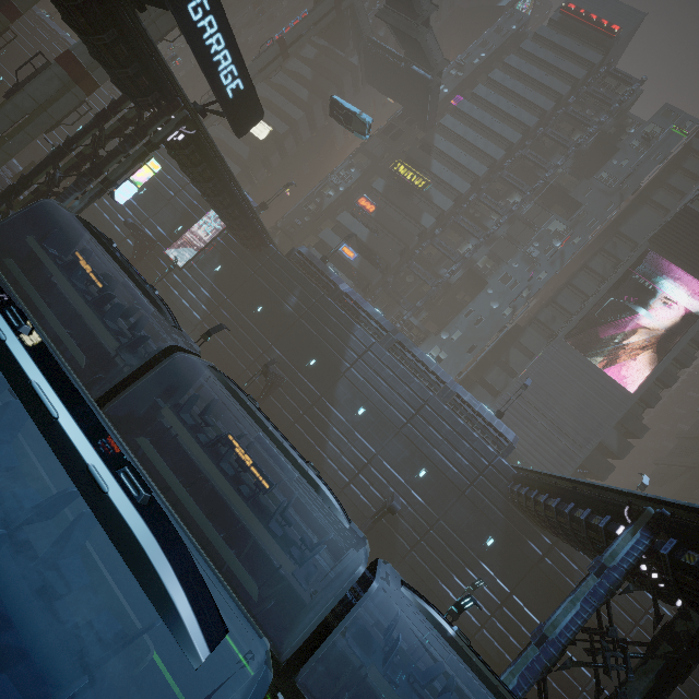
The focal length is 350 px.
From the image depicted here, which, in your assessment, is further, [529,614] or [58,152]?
[529,614]

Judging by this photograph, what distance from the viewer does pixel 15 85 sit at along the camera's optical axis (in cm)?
2045

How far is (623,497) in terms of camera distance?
1323 centimetres

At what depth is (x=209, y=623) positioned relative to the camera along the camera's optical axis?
3.40m

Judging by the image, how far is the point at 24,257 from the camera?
43.9 feet

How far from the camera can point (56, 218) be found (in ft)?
43.5

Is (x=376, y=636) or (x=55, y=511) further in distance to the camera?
(x=376, y=636)

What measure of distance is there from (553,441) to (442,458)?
16.5m

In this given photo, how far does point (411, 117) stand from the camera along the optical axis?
4497 centimetres

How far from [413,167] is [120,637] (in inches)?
1864

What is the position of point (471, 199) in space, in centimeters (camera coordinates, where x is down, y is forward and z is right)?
(-1768, 4116, 1434)

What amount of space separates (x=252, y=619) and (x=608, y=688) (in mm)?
25823

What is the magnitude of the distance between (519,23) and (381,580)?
2671 inches

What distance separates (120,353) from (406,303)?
32.1m

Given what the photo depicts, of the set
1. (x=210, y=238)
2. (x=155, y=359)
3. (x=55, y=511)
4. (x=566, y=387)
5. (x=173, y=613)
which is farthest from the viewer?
(x=566, y=387)

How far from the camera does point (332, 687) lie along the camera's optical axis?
9.73 meters

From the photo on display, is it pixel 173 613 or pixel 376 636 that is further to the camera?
pixel 376 636

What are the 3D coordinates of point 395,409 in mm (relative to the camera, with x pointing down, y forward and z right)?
(4447, 26109, 3468)

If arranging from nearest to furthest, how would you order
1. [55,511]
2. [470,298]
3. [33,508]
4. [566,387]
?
[33,508] < [55,511] < [566,387] < [470,298]

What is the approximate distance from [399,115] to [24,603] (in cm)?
5521

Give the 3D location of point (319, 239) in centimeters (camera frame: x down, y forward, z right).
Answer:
(-1404, 4472, -384)

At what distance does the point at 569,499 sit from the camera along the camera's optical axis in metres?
16.3

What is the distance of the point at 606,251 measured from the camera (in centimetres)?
4169
